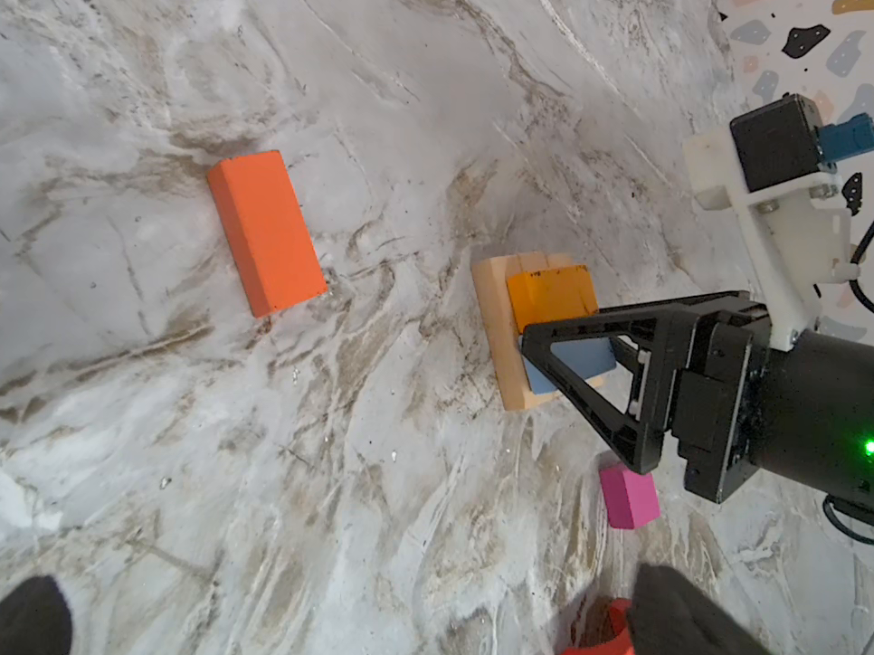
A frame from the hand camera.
fingertips to the tower along approach axis ... 22 centimeters
the tower L/R ... Right
